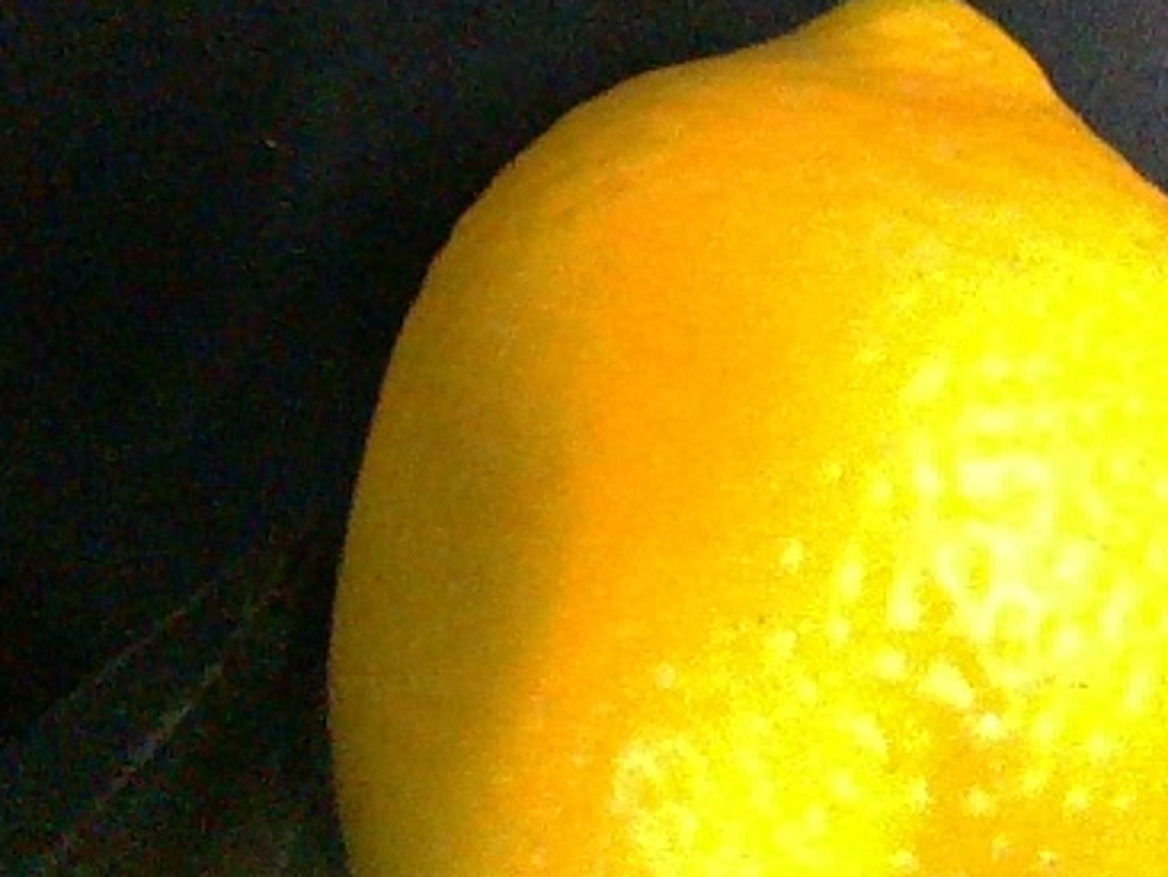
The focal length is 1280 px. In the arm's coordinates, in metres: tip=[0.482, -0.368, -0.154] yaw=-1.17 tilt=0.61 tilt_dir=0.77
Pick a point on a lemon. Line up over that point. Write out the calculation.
Lemon: pixel (833, 456)
Spot straight below the gripper: (807, 566)
Offset right in the picture ≈ 0.007 m
Offset up in the picture ≈ 0.012 m
Picture right, in the arm's axes = (cos(yaw), sin(yaw)) = (cos(-1.17), sin(-1.17)) = (0.390, -0.921)
Picture up, in the arm's axes = (-sin(yaw), cos(yaw)) = (0.921, 0.390)
Move = offset right × picture right + offset up × picture up = 0.007 × (0.390, -0.921) + 0.012 × (0.921, 0.390) = (0.014, -0.002) m
Target = tip + move = (0.482, -0.368) + (0.014, -0.002) = (0.496, -0.370) m
Distance to move = √(0.014² + (-0.002)²) = 0.014 m
Lined up already (within 0.02 m)? 0.014 < 0.02, so yes
